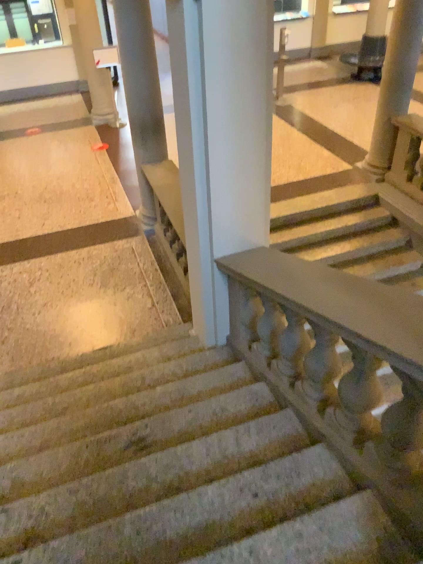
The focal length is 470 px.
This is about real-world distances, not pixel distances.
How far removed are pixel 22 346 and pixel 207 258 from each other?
2.27 metres

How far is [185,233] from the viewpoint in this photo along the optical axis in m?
3.47

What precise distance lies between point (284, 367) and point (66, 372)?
1.94 meters

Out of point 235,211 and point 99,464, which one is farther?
point 235,211

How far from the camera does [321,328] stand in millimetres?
1851

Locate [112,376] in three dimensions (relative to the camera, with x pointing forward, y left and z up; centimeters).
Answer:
(353, 74, -76)

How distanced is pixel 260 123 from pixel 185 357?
187 centimetres

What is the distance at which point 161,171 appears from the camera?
16.1 feet

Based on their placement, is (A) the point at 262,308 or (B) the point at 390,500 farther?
(A) the point at 262,308

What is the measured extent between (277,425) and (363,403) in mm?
716

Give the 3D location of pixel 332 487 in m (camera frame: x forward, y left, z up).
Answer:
(2.00, -0.52, -0.90)

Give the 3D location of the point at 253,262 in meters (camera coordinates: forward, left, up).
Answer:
(2.71, -0.25, 0.08)

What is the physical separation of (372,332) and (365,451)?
0.66m

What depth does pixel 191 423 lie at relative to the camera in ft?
8.87

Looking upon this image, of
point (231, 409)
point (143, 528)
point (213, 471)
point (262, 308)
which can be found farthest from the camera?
point (262, 308)

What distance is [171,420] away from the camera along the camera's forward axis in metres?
2.76

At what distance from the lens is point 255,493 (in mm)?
2002

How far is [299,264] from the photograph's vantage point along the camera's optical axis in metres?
2.57

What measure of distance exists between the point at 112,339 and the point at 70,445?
1675 mm

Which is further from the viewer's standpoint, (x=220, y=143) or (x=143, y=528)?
(x=220, y=143)

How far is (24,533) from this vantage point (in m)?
2.05

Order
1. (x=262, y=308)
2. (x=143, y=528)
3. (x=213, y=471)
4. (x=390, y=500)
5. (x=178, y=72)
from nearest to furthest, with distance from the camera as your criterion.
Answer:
(x=390, y=500)
(x=143, y=528)
(x=213, y=471)
(x=178, y=72)
(x=262, y=308)

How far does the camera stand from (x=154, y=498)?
6.98 ft
